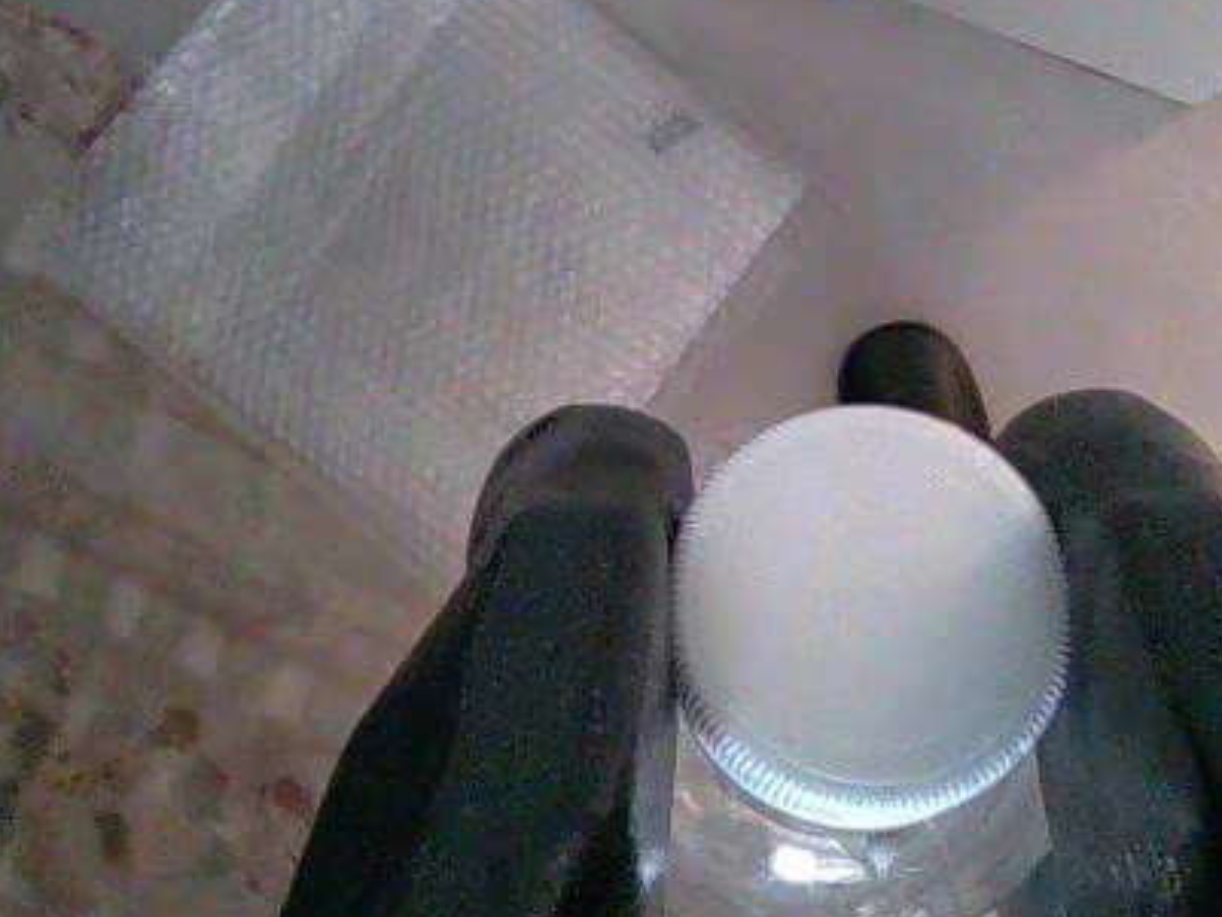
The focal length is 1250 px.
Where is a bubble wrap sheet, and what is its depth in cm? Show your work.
Pixel: (409, 208)
Opposite edges: (189, 33), (649, 395)
Size in pixels = sqrt((649 - 189)^2 + (395 - 33)^2) = 585 px
Physical size: about 31.0 cm
Depth = focal length * physical size / size in pixels = 1250 * 31.0 / 585 = 66.2 cm
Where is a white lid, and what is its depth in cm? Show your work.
Pixel: (870, 574)
Opposite edges: (870, 406), (870, 830)
Size in pixels = 830 - 406 = 424 px
Physical size: about 2.9 cm
Depth = focal length * physical size / size in pixels = 1250 * 2.9 / 424 = 8.5 cm
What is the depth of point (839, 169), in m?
0.615
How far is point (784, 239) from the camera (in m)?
0.619
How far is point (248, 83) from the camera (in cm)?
64.4
